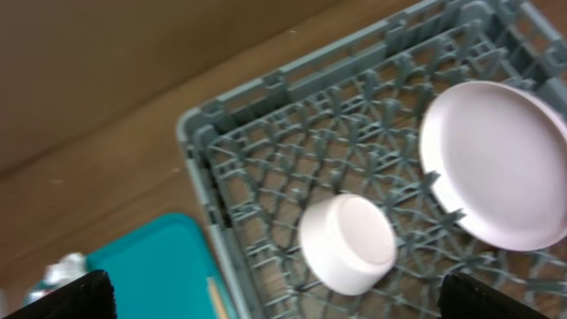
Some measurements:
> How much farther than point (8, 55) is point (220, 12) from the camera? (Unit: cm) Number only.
9.2
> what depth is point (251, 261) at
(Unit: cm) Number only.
48.4
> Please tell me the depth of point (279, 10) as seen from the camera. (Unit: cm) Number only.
58.9
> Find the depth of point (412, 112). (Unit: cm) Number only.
51.1
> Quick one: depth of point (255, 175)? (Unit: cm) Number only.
53.2
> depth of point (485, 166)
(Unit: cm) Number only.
38.7
